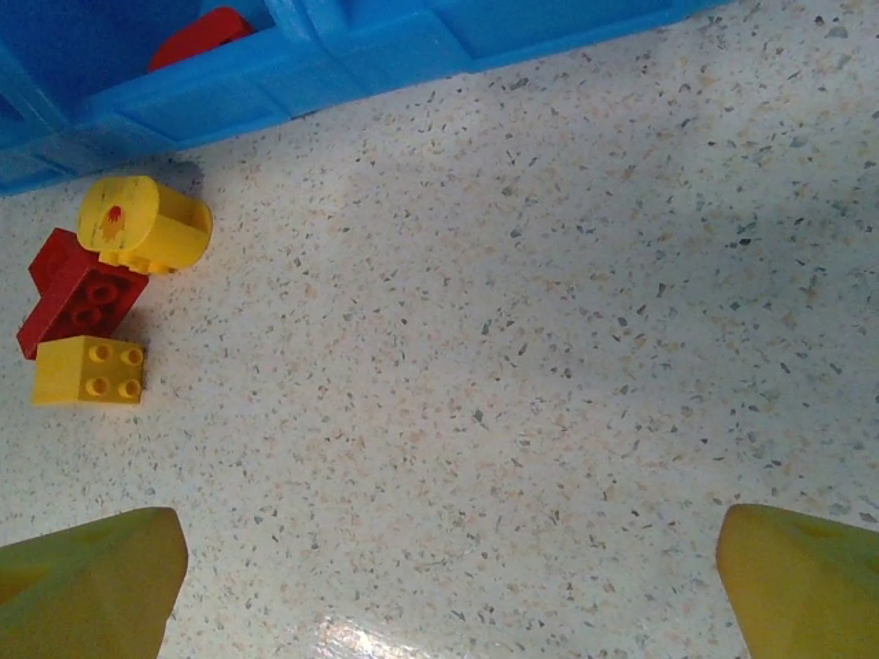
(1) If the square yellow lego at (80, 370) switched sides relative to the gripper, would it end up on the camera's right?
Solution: yes
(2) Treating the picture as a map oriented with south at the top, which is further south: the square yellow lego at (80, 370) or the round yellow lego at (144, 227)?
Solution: the round yellow lego
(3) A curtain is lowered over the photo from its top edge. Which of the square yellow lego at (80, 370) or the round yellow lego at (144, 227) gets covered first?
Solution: the round yellow lego
